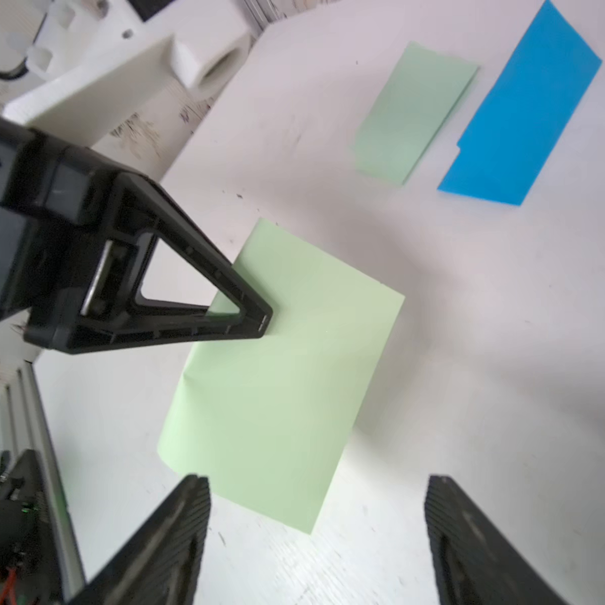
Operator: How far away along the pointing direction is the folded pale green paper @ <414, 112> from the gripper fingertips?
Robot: 272 mm.
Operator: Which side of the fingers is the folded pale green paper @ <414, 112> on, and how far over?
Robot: Right by 89 mm.
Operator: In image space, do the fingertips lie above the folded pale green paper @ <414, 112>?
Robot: No.
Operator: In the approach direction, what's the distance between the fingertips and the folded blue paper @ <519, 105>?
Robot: 190 mm.
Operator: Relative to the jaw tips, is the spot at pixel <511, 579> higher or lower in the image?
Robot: Lower.
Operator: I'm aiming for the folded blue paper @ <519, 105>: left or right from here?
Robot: Right.
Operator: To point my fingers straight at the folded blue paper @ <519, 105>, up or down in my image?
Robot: Up.
